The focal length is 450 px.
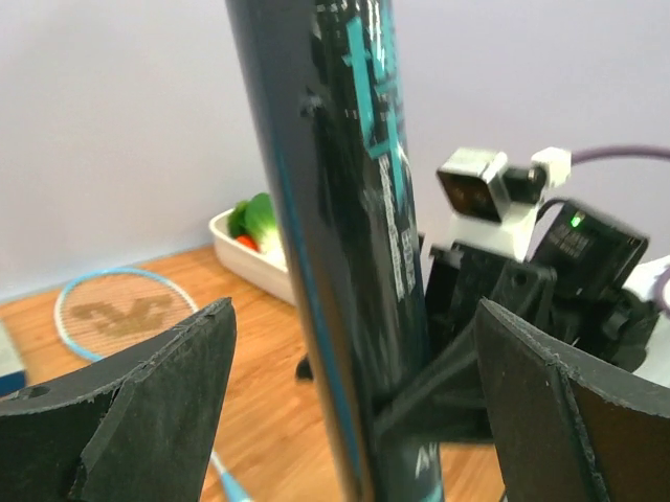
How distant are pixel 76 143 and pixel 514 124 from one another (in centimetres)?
70.3

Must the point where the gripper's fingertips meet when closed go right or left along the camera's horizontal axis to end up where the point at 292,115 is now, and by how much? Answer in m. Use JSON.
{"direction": "left", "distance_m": 0.023}

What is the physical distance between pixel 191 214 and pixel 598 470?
91.4 centimetres

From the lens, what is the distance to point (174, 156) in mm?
829

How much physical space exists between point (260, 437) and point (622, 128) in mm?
689

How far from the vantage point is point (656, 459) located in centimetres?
5.8

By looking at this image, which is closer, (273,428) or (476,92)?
(273,428)

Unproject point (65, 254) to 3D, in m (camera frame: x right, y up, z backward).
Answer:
(-0.436, -0.006, -0.753)

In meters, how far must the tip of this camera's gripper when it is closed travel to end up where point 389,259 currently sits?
0.049

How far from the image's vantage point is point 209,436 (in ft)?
0.414

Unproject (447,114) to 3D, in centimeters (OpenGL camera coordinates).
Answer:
(21.3, 25.7, -84.2)

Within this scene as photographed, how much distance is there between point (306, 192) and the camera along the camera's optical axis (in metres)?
0.182

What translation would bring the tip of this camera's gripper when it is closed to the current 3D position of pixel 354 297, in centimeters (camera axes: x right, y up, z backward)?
(0.2, -0.1, -4.6)

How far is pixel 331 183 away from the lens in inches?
7.07

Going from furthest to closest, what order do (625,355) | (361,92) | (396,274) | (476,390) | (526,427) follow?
(625,355), (476,390), (396,274), (361,92), (526,427)

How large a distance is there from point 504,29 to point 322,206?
72.2 centimetres

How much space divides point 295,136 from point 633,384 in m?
0.137

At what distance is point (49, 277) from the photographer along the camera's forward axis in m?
0.749

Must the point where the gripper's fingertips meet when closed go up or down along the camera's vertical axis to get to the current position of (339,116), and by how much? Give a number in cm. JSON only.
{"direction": "up", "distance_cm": 7.0}

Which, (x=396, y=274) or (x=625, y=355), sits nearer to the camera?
(x=396, y=274)

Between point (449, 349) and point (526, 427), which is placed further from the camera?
point (449, 349)

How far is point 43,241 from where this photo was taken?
71.5 cm

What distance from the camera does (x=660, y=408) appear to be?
0.067 metres

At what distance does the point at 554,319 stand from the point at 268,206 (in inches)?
28.68

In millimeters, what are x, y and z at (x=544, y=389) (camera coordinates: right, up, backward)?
(44, -29, -92)

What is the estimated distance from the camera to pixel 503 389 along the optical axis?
0.118 meters

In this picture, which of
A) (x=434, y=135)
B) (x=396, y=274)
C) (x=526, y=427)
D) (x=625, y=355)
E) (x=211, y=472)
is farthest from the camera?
(x=434, y=135)
